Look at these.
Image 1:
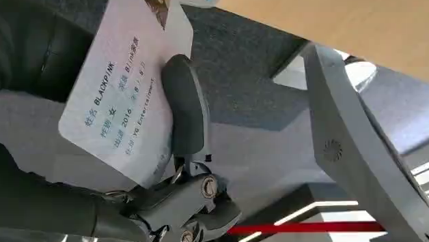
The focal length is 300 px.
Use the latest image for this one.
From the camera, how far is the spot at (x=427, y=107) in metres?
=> 2.36 m
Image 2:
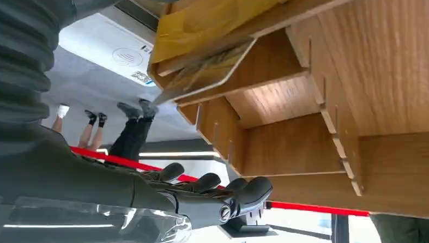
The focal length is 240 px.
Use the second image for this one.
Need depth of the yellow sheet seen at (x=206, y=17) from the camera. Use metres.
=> 0.15 m
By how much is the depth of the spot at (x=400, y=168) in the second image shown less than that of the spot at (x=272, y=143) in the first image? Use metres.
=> 2.02 m
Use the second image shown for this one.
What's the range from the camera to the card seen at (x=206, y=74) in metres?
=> 0.11 m
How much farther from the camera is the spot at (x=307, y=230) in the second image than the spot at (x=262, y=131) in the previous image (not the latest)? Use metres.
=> 1.23 m
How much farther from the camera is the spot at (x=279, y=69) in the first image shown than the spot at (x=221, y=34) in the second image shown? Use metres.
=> 1.39 m
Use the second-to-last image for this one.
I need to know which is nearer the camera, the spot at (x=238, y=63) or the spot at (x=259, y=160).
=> the spot at (x=238, y=63)
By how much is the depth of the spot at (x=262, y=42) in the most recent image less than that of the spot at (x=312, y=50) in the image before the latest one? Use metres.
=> 1.31 m
